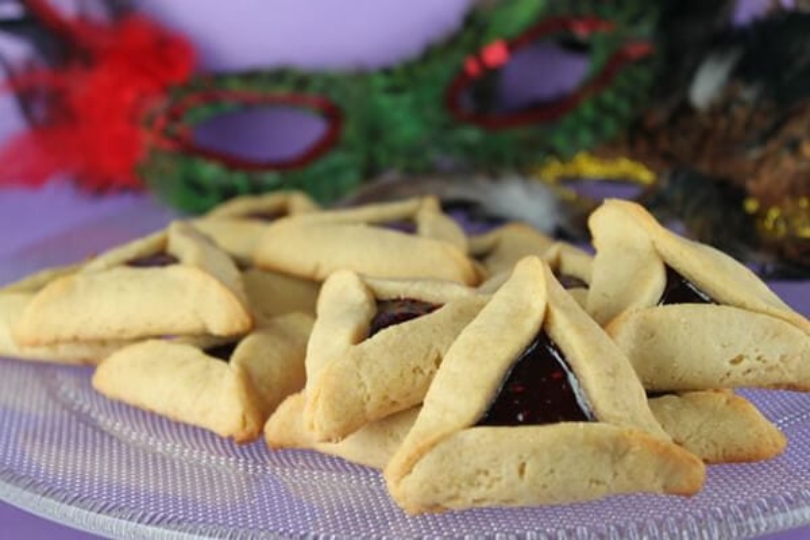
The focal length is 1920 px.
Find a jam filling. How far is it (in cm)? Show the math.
Location: (539, 390)
Edge pixels: (477, 424), (573, 373)
Size in the image = sqrt((573 - 477)^2 + (424 - 373)^2) = 109 px
Real size: about 2.0 cm
Depth = focal length * real size / size in the image = 1920 * 2.0 / 109 = 35.2 cm
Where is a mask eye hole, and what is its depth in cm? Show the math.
Location: (532, 69)
Edge pixels: (446, 104), (645, 42)
Size in the image = sqrt((645 - 446)^2 + (104 - 42)^2) = 208 px
Real size: about 6.6 cm
Depth = focal length * real size / size in the image = 1920 * 6.6 / 208 = 60.9 cm
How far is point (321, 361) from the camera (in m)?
0.378
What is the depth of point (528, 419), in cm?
35.3
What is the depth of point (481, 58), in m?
0.584
